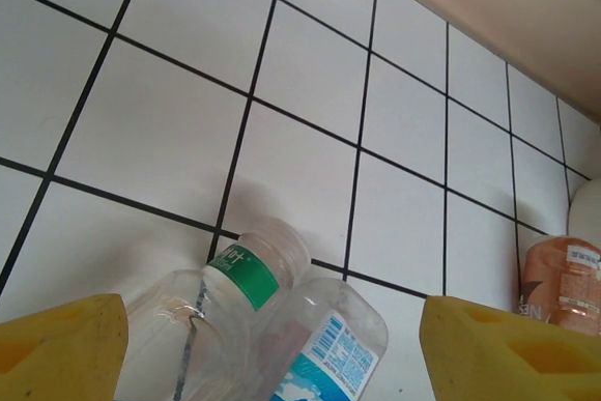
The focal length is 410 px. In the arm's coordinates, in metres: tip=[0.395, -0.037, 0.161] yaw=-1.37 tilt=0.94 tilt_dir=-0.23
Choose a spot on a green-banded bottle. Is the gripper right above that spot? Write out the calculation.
Green-banded bottle: pixel (249, 278)
Where the gripper would land: (138, 318)
Offset right in the picture ≈ 0.045 m
Offset up in the picture ≈ 0.019 m
Picture right, in the arm's axes = (cos(yaw), sin(yaw)) = (cos(-1.37), sin(-1.37)) = (0.199, -0.980)
Picture up, in the arm's axes = (-sin(yaw), cos(yaw)) = (0.980, 0.199)
Move = offset right × picture right + offset up × picture up = 0.045 × (0.199, -0.980) + 0.019 × (0.980, 0.199) = (0.028, -0.040) m
Goal = tip + move = (0.395, -0.037) + (0.028, -0.040) = (0.423, -0.077) m
Length of the move = √(0.028² + (-0.040)²) = 0.049 m
Lined up (within 0.02 m)? 0.049 ≥ 0.02, so no
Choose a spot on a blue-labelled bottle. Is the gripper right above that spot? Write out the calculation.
Blue-labelled bottle: pixel (326, 355)
Where the gripper would land: (138, 318)
Offset right in the picture ≈ 0.084 m
Offset up in the picture ≈ -0.017 m
Picture right, in the arm's axes = (cos(yaw), sin(yaw)) = (cos(-1.37), sin(-1.37)) = (0.199, -0.980)
Picture up, in the arm's axes = (-sin(yaw), cos(yaw)) = (0.980, 0.199)
Move = offset right × picture right + offset up × picture up = 0.084 × (0.199, -0.980) + (-0.017) × (0.980, 0.199) = (0.000, -0.086) m
Goal = tip + move = (0.395, -0.037) + (0.000, -0.086) = (0.395, -0.123) m
Length of the move = √(0.000² + (-0.086)²) = 0.086 m
Lined up (within 0.02 m)? 0.086 ≥ 0.02, so no
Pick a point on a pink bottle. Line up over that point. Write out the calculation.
Pink bottle: pixel (560, 283)
Where the gripper would land: (138, 318)
Offset right in the picture ≈ 0.328 m
Offset up in the picture ≈ 0.027 m
Picture right, in the arm's axes = (cos(yaw), sin(yaw)) = (cos(-1.37), sin(-1.37)) = (0.199, -0.980)
Picture up, in the arm's axes = (-sin(yaw), cos(yaw)) = (0.980, 0.199)
Move = offset right × picture right + offset up × picture up = 0.328 × (0.199, -0.980) + 0.027 × (0.980, 0.199) = (0.092, -0.316) m
Goal = tip + move = (0.395, -0.037) + (0.092, -0.316) = (0.487, -0.353) m
Length of the move = √(0.092² + (-0.316)²) = 0.329 m
Lined up before the move (within 0.02 m)? 0.329 ≥ 0.02, so no
